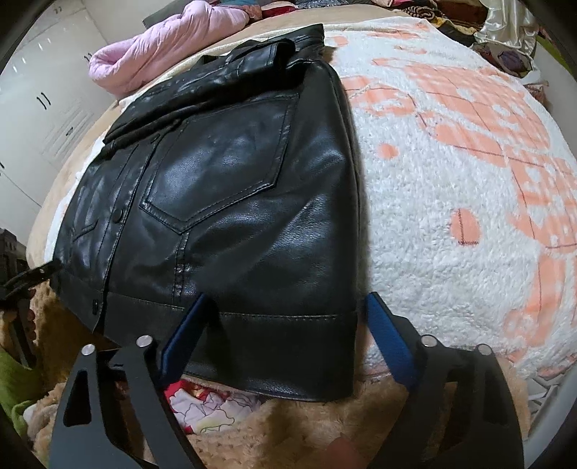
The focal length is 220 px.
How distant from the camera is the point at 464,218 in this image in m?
0.10

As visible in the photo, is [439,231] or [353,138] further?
[353,138]

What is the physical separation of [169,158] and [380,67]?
0.884ft

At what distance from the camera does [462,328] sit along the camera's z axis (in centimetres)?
7.8

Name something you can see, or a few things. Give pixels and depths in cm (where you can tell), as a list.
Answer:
- jacket (231,202): 13.1 cm
- pink padded coat (170,43)

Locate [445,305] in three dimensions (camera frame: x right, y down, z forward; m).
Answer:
(0.081, 0.035, 0.087)

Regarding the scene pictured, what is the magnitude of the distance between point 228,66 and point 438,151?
264mm

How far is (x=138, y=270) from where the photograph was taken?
13.9 cm

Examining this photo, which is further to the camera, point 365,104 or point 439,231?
point 365,104

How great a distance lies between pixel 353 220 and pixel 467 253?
0.07m

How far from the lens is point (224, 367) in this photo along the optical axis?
0.10m

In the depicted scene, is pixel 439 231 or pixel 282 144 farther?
pixel 282 144

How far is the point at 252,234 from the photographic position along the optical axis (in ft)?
0.38

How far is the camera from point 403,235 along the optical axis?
111 mm

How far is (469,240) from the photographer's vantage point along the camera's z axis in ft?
0.31

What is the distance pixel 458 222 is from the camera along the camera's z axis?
100 mm

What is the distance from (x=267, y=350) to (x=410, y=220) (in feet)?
0.34

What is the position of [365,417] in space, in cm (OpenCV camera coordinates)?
(3.7, 8.6, 7.4)
